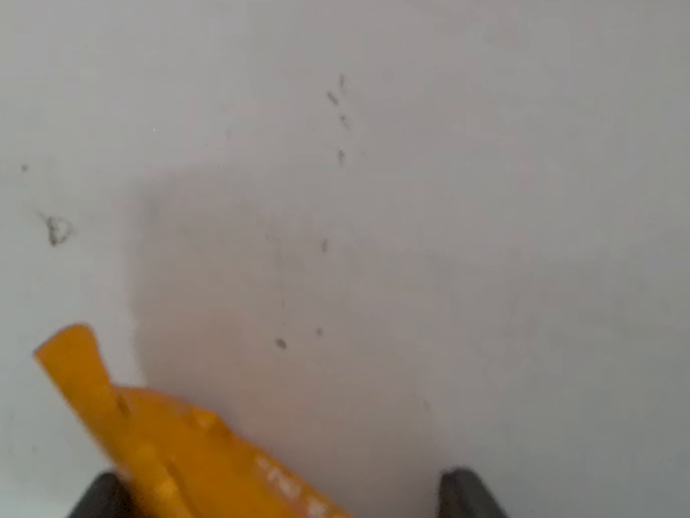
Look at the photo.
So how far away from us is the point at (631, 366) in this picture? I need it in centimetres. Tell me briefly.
Around 9.8 centimeters.
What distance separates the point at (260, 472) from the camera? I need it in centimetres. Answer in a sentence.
It's 9.8 centimeters away.
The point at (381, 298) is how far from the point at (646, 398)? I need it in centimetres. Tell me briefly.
Looks like 3.7 centimeters.
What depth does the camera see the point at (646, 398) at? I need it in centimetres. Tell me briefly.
Maybe 9.9 centimeters.
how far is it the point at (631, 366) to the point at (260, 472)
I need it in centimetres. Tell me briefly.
Around 5.2 centimeters, point to point.
